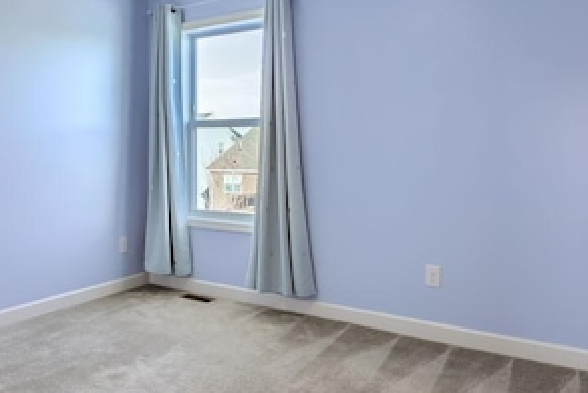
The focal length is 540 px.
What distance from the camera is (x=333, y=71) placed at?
140 inches

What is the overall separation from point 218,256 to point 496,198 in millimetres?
1913

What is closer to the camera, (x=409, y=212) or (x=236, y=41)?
(x=409, y=212)

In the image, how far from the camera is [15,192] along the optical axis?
10.5 feet

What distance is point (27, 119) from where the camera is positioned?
3.23 meters

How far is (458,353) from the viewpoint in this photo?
10.5 ft

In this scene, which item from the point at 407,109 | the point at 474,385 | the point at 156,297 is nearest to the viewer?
the point at 474,385

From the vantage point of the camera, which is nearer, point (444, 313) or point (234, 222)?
point (444, 313)

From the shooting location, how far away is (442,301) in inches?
133

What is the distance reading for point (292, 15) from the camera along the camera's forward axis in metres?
3.62

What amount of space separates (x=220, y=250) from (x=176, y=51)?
1576 millimetres

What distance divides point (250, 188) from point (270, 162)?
0.46m

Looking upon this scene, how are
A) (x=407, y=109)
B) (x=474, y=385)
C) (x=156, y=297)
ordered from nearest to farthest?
1. (x=474, y=385)
2. (x=407, y=109)
3. (x=156, y=297)

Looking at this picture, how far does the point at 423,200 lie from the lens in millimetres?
3377

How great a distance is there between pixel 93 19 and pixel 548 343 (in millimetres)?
3438

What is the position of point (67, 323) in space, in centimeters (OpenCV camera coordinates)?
(-144, 79, 328)

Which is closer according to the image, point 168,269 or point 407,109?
point 407,109

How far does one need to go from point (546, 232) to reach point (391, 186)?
0.81 metres

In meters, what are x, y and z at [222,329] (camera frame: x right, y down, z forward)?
(-0.47, 0.79, 3.38)

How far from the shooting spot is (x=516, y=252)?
318cm

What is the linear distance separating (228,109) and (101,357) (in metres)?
2.05

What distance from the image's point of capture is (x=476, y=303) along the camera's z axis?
3.29 meters

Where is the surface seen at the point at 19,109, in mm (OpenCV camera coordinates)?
(-1784, -556, 3164)
